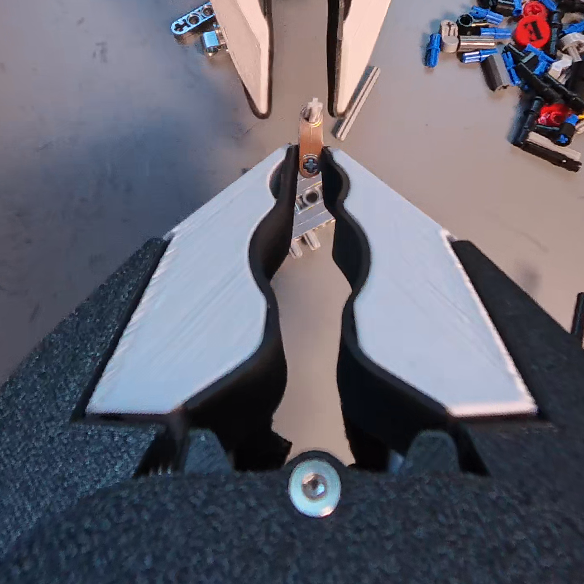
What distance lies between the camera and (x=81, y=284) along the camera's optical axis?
0.186 m

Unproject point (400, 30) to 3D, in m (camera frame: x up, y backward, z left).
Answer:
(0.126, -0.192, -0.052)

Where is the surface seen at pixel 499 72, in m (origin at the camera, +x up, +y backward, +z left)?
(0.100, -0.182, -0.094)

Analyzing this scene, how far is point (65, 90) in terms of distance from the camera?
19.3 centimetres

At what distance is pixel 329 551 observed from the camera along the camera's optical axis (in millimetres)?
54

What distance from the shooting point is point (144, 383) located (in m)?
0.073

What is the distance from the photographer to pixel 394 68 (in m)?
0.191

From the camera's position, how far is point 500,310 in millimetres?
80

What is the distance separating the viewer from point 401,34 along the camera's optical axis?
0.628 feet

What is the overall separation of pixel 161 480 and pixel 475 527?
0.036 metres

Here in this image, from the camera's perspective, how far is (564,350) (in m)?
0.074

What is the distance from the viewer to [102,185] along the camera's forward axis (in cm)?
18.9

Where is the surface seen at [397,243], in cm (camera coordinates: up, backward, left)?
(1.1, -9.4, -2.3)
